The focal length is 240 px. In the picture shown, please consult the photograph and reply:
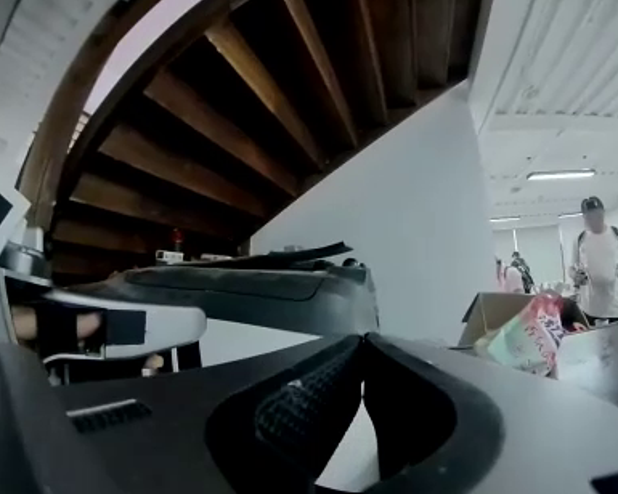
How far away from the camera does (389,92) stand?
4.550 ft

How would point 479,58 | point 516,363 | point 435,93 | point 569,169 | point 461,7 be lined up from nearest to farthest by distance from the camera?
1. point 516,363
2. point 461,7
3. point 479,58
4. point 435,93
5. point 569,169

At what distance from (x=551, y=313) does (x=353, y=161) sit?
5.136ft

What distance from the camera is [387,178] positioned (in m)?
1.62

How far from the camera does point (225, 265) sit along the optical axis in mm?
540

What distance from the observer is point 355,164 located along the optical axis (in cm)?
169.3

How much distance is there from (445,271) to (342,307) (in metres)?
1.38

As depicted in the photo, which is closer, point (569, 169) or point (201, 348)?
point (201, 348)

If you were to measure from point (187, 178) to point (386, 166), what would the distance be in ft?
4.22

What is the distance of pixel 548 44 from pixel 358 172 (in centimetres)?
182.1

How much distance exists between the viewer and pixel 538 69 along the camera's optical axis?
1080mm

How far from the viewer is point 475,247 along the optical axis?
1.41 metres

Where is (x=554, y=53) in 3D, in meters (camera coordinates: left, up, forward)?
(-1.807, 1.453, 0.869)

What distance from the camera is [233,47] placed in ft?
2.43

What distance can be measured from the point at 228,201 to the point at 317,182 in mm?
648

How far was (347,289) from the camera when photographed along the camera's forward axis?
1.508 feet

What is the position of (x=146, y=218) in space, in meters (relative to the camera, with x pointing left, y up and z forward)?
(0.888, 0.128, 1.249)

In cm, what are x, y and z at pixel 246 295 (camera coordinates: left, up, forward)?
(10.2, -8.0, 40.3)

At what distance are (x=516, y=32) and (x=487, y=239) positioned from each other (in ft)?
4.55

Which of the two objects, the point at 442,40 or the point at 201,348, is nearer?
the point at 201,348

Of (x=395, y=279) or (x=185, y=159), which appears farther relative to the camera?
(x=395, y=279)

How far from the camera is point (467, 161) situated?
143.7 cm

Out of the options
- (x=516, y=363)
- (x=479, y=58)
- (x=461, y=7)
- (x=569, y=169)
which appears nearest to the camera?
(x=516, y=363)
